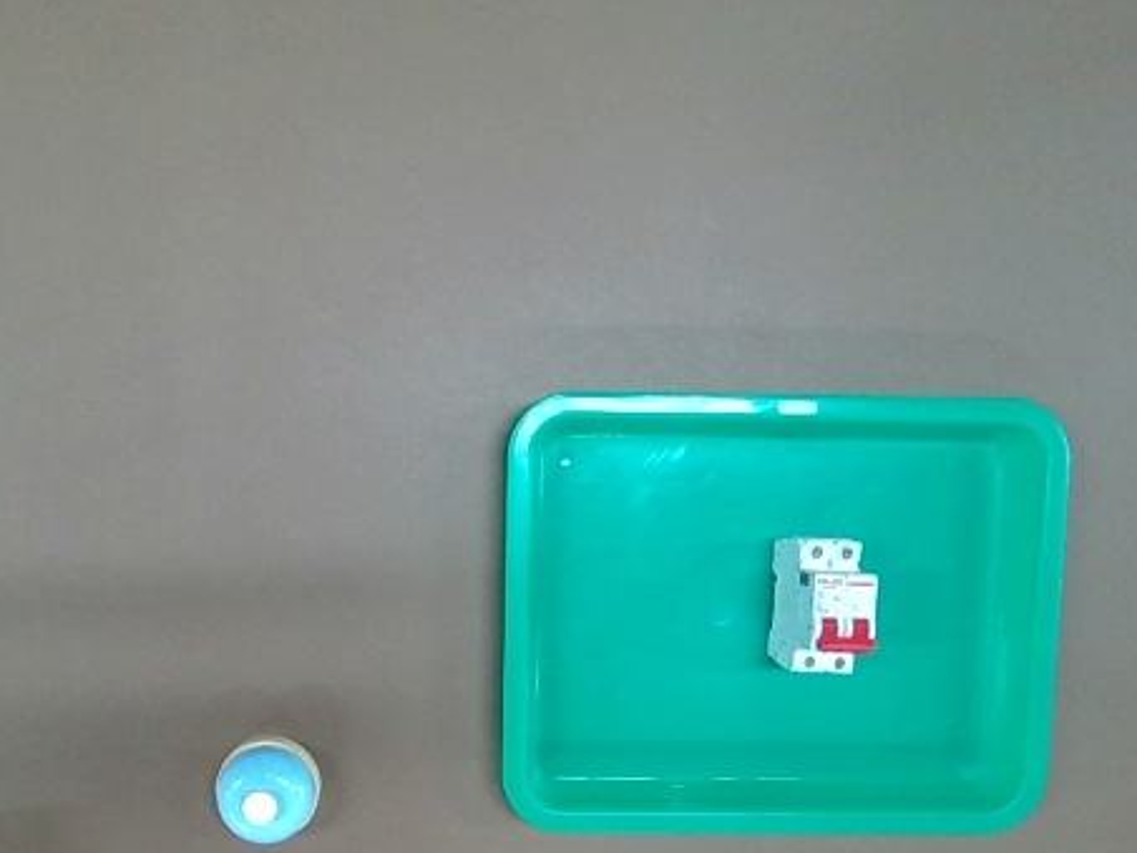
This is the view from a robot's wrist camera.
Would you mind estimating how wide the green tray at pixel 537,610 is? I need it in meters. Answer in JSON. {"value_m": 0.334}
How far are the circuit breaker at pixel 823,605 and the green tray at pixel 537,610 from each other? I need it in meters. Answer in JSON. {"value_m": 0.161}
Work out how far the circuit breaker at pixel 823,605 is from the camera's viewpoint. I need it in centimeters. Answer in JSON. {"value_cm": 54.0}
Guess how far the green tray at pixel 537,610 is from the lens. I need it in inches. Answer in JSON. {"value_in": 23.1}
